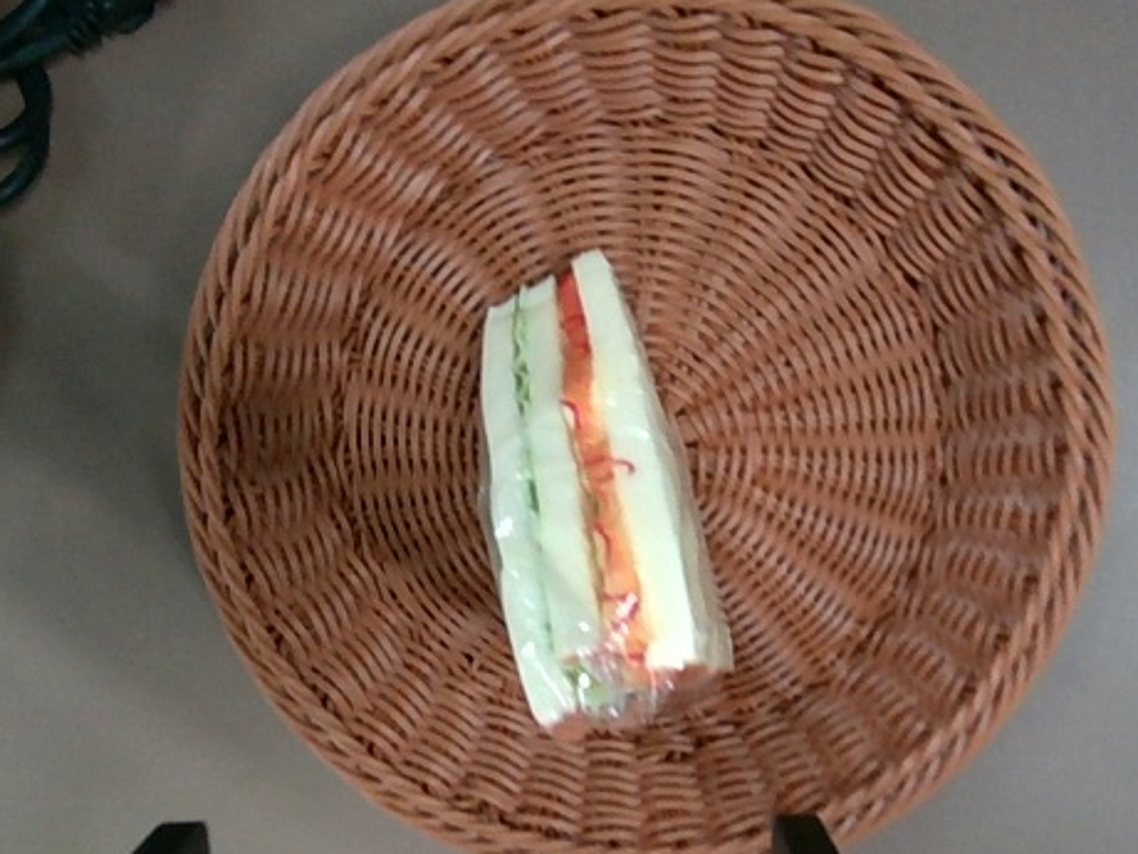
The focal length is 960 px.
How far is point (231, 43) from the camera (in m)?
0.337
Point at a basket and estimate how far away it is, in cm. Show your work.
Position in the image: (906, 209)
Opposite edges: (181, 423), (1112, 423)
Apparent span = 1112 − 181 = 931 px
Real span ≈ 29.0 cm
Distance = focal length × real span / apparent span = 960 × 29.0 / 931 = 29.9 cm
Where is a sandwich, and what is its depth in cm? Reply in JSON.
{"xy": [590, 508], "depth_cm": 26.2}
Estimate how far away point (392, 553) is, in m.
0.356
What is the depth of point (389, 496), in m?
0.350
